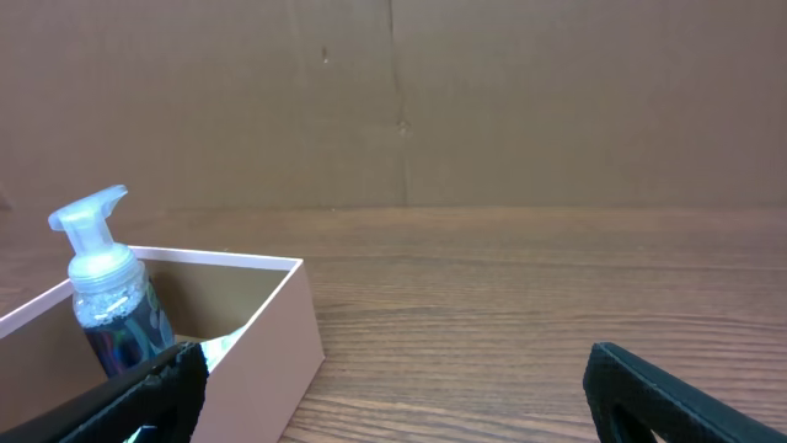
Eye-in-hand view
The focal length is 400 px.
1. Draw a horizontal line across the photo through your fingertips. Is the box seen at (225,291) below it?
no
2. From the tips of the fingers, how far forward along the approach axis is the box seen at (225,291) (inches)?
8.7
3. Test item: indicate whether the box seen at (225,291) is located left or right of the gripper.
left
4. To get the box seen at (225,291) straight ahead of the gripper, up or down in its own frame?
down
